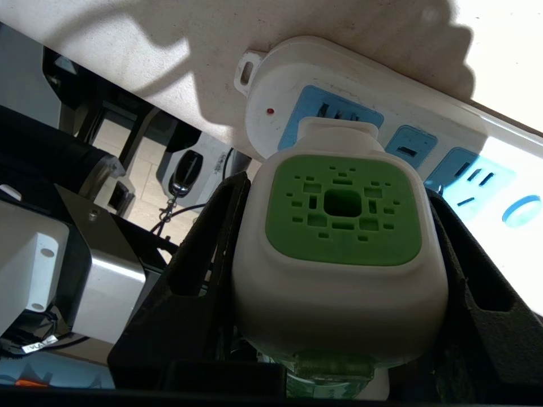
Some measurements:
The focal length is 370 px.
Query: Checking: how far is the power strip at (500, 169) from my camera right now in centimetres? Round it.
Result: 16cm.
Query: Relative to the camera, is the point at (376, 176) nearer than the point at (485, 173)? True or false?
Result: True.
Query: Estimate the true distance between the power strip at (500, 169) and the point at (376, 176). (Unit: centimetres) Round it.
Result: 10cm.
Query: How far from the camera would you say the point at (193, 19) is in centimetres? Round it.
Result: 16cm.
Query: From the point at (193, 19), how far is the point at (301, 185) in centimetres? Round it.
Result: 11cm.
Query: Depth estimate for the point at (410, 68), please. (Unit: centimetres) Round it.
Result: 16cm.
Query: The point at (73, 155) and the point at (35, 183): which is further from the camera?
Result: The point at (73, 155).
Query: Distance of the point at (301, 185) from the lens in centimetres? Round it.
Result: 9cm.
